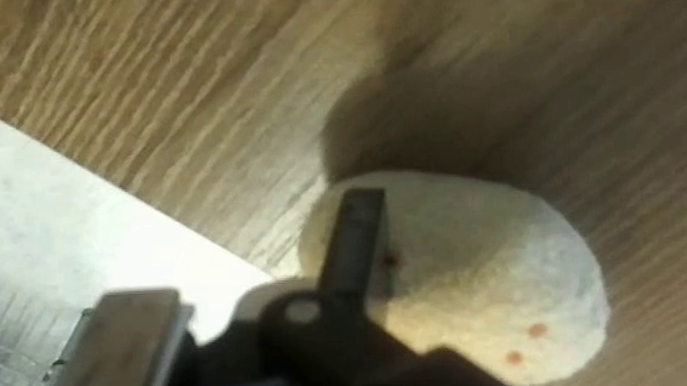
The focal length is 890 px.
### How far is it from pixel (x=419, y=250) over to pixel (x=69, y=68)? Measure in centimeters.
7.7 centimeters

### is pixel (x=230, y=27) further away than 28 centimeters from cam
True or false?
False

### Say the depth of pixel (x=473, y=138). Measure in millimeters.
176 millimeters

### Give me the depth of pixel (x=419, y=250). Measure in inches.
6.6 inches

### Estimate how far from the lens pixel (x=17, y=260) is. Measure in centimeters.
129.2 centimeters

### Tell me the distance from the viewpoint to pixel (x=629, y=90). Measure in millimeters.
163 millimeters

